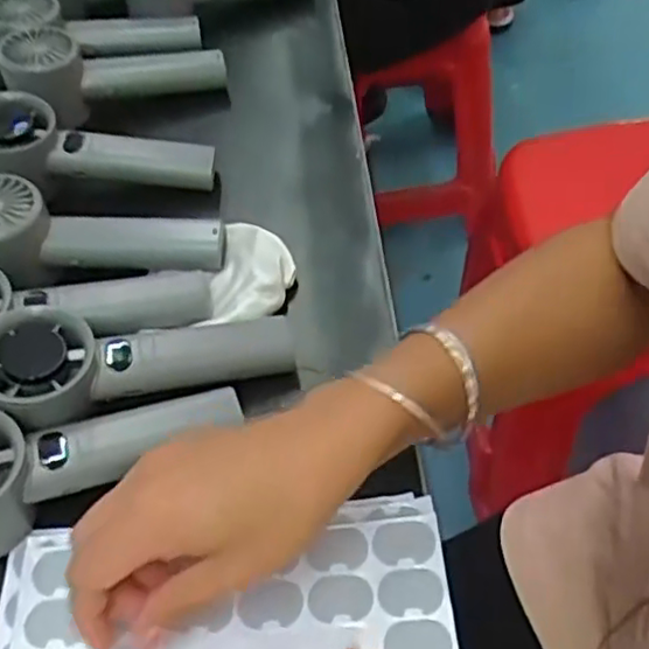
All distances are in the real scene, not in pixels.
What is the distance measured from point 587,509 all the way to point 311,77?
39.3 centimetres

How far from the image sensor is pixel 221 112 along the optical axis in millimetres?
581

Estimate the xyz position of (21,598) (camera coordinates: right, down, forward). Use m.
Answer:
(-0.141, 0.127, 0.353)

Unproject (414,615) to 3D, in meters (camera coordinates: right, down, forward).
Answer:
(0.041, 0.130, 0.335)

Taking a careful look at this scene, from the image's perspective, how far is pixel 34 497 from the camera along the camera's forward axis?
35.5cm

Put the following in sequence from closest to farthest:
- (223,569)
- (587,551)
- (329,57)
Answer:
(223,569)
(587,551)
(329,57)

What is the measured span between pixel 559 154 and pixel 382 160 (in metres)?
0.786

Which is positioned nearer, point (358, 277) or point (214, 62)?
point (358, 277)

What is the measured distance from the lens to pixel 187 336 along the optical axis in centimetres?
40.2

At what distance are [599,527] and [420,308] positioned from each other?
3.084 feet

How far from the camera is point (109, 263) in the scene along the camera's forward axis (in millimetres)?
455

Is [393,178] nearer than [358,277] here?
No

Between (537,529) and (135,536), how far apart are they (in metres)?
0.281

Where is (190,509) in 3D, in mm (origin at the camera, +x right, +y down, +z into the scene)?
(-52, 71, 289)

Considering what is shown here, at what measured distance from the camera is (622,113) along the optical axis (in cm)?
241.0

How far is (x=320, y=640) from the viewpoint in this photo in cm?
33.4

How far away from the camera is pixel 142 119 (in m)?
0.572

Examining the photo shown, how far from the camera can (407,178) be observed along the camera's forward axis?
5.492ft

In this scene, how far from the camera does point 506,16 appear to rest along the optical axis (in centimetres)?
187.7

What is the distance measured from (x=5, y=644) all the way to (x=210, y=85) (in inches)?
16.25

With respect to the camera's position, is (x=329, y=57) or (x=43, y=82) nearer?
(x=43, y=82)

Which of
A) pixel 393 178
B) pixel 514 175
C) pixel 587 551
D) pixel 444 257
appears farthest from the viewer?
pixel 393 178

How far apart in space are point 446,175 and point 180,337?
137.4 centimetres
